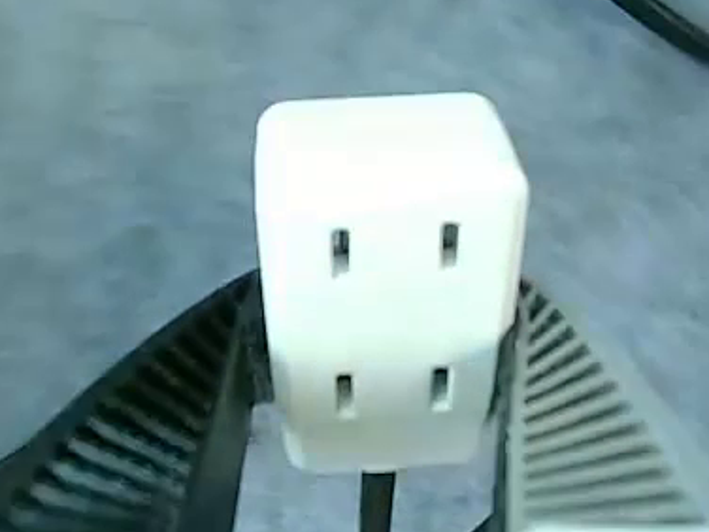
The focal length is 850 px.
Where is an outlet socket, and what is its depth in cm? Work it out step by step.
Position in the image: (391, 217)
Endpoints: (262, 290), (518, 277)
Span in the image = sqrt((518 - 262)^2 + (290 - 277)^2) = 256 px
Actual span: about 3.4 cm
Depth = focal length * actual span / span in the image = 850 * 3.4 / 256 = 11.3 cm
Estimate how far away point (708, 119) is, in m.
0.189
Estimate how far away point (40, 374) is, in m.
0.253
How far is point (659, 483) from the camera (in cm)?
8.6
